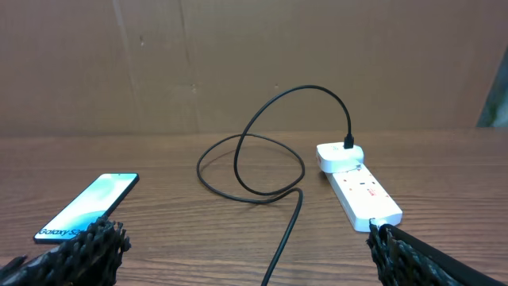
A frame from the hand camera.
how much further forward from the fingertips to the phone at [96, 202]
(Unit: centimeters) Looks like 24.9 cm.
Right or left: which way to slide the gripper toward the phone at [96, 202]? Confirmed: left.
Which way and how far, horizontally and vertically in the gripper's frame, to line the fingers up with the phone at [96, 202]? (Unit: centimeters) It's 24.3 cm to the left and 18.1 cm down in the gripper's frame.
